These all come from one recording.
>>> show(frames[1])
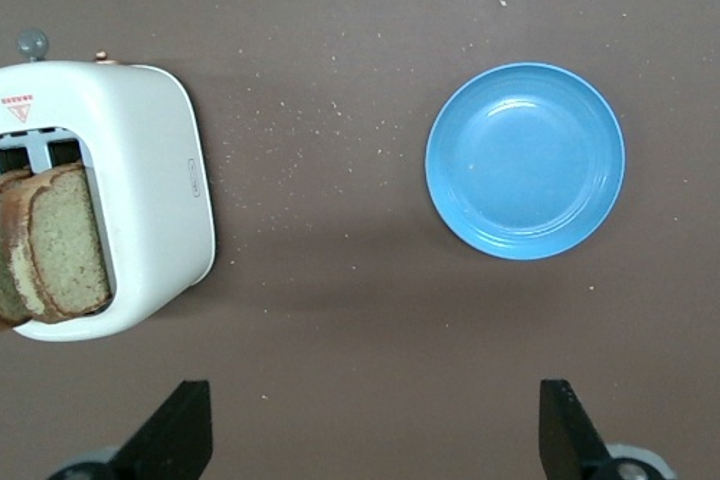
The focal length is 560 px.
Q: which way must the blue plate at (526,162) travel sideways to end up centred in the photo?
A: Left
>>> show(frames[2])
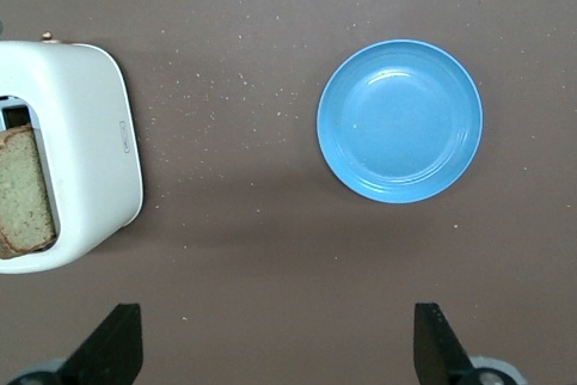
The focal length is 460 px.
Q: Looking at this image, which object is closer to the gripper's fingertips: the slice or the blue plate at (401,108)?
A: The slice
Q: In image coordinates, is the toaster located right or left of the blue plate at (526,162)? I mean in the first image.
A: Left
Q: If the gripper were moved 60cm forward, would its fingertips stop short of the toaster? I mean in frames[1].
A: No
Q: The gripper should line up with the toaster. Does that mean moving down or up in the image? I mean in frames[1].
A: Up
